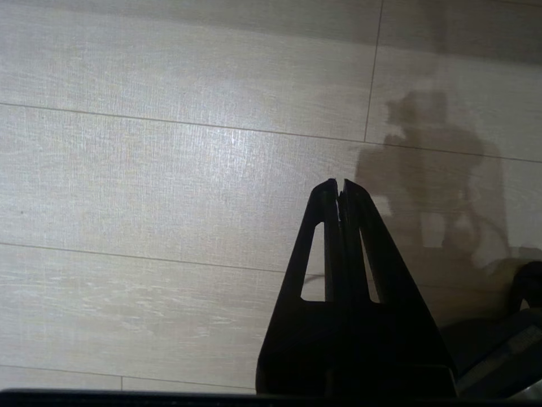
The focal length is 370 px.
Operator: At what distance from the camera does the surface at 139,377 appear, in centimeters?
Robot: 58.5
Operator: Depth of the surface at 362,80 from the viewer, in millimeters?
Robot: 471
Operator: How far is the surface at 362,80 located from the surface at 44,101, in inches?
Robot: 16.6
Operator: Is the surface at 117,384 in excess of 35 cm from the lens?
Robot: yes
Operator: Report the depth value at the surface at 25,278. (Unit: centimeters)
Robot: 57.2
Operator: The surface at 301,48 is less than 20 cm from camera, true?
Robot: no
